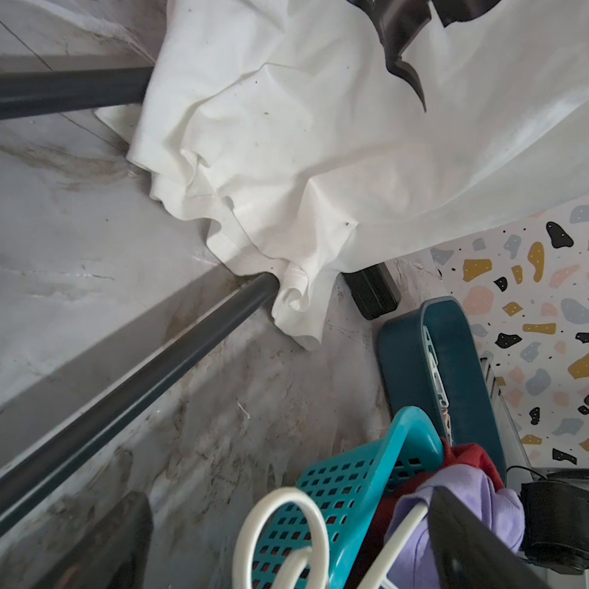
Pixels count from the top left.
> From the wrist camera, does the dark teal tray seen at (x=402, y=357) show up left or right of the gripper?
Right.
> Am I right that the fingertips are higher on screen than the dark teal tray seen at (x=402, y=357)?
No.
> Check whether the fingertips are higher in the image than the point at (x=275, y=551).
Yes.
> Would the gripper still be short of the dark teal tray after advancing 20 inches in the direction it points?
No.
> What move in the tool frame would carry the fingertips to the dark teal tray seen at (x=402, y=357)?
4.9 inches to the right, 4.8 inches down and 10.0 inches forward.
